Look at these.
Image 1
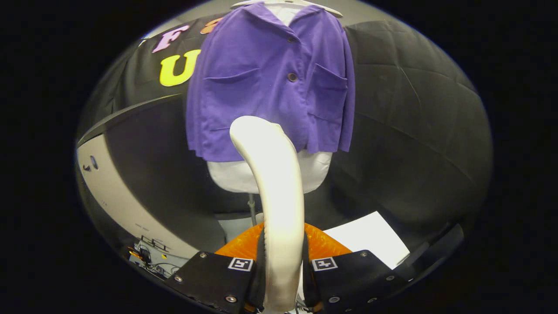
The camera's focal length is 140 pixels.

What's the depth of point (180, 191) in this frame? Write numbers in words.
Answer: Four hundred five millimetres.
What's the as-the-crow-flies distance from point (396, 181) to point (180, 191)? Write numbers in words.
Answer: Eight hundred ninety-six millimetres.
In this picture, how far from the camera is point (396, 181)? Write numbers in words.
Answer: Five hundred millimetres.
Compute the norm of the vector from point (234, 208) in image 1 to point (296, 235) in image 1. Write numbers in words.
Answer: One thousand two hundred twenty-two millimetres.
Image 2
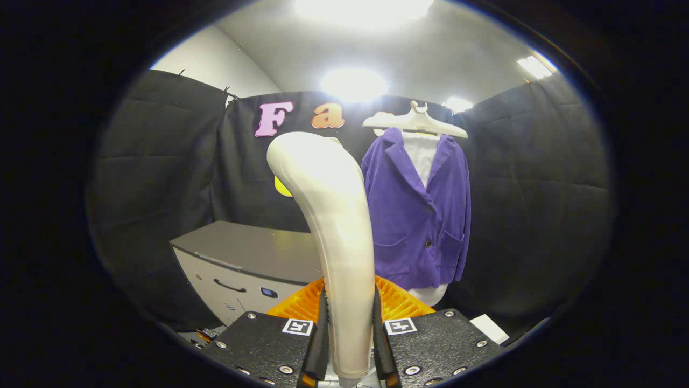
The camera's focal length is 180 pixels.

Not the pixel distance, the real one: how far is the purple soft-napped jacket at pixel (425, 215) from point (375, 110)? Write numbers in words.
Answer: Nine hundred sixty-nine millimetres.
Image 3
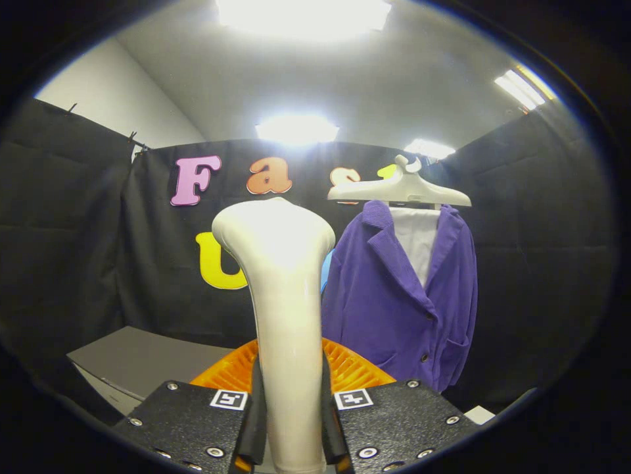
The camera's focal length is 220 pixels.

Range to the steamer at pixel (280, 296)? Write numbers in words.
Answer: One hundred nine millimetres.
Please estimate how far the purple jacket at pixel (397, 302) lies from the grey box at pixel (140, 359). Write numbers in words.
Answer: Six hundred thirteen millimetres.
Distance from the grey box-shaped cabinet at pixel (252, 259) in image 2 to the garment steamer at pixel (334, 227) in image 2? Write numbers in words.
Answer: Four hundred ten millimetres.
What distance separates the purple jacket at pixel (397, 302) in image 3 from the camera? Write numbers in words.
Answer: Three hundred ninety-nine millimetres.
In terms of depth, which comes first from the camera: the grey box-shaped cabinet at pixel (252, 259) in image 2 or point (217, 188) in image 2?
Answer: The grey box-shaped cabinet at pixel (252, 259) in image 2.
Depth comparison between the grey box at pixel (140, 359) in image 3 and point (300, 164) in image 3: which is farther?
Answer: Point (300, 164) in image 3.
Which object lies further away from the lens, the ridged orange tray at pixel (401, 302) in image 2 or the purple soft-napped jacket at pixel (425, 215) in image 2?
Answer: The purple soft-napped jacket.
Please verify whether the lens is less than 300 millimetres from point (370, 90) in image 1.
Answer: No.
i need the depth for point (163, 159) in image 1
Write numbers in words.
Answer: Two hundred ninety-seven millimetres.
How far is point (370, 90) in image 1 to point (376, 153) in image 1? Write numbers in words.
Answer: Three hundred ninety-six millimetres.
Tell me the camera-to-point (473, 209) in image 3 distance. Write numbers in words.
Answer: Eight hundred forty-two millimetres.
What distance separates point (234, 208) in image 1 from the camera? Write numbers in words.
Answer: One thousand one hundred sixty-five millimetres.
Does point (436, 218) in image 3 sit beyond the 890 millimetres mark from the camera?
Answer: No.
